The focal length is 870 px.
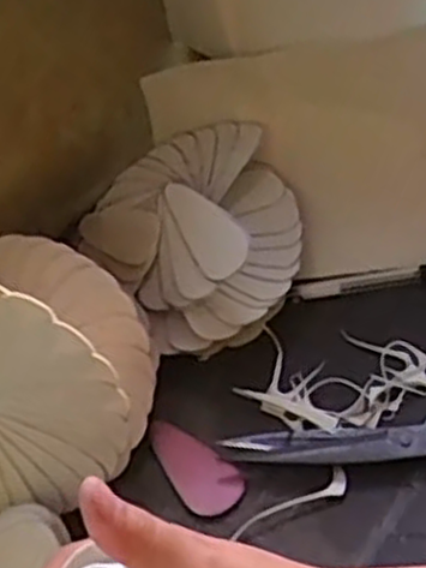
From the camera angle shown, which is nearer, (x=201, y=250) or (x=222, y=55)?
(x=201, y=250)

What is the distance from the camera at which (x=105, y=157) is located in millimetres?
586

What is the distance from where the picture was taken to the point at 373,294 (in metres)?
0.51

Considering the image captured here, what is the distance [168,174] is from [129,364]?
144 mm

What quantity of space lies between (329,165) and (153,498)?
22.5 cm

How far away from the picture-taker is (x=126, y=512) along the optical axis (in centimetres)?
29.1

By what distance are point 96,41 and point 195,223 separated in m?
0.15

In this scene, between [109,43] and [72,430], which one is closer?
[72,430]

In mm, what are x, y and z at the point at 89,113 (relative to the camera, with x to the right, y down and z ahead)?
(-79, -110, 567)

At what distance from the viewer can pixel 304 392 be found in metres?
0.47

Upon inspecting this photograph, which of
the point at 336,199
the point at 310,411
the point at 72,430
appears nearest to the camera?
the point at 72,430

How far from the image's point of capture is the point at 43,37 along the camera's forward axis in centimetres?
52.2

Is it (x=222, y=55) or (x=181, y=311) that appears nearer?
(x=181, y=311)

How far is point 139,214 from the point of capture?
515 mm

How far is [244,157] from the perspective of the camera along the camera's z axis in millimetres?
533

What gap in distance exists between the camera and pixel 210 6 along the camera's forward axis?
550mm

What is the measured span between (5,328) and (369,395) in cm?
19.1

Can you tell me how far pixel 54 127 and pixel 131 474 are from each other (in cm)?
22.4

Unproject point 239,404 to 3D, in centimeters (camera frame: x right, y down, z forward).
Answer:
(1.5, 6.5, 47.4)

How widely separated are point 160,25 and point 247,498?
329 millimetres

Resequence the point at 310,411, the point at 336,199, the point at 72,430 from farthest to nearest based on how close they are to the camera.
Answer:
the point at 336,199 → the point at 310,411 → the point at 72,430

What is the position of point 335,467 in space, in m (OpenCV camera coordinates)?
(0.062, 0.092, 0.434)

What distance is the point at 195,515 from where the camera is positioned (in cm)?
43.9
